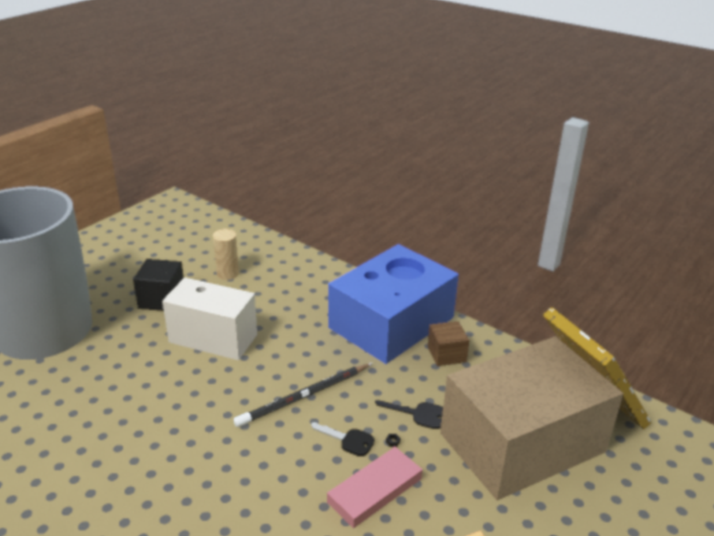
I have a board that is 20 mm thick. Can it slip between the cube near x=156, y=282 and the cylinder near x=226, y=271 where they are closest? Yes
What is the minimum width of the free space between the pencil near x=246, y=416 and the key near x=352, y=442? 27 mm
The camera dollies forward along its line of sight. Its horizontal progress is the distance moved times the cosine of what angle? 34°
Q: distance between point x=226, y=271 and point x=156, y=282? 81 mm
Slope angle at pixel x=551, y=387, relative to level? 0°
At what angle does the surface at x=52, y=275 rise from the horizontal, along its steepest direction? 89°
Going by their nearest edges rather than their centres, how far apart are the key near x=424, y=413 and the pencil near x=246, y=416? 32 mm
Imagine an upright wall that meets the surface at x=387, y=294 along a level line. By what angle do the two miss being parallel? 89°
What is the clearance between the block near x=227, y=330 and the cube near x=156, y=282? 18 mm
